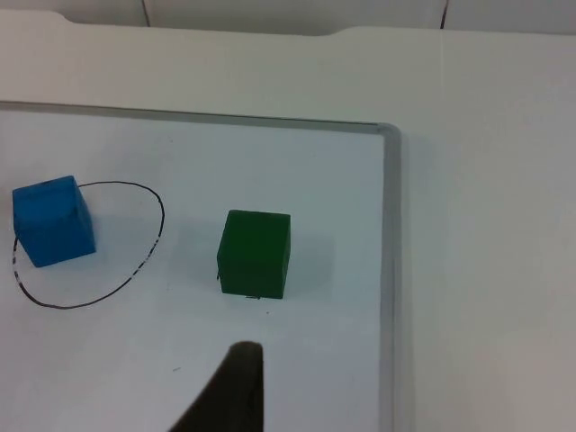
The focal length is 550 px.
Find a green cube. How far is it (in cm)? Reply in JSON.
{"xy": [254, 253], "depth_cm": 39.5}
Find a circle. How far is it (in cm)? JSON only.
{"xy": [161, 226], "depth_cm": 48.5}
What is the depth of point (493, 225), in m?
0.475
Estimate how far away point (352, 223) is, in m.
0.480
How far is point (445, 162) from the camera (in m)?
0.531
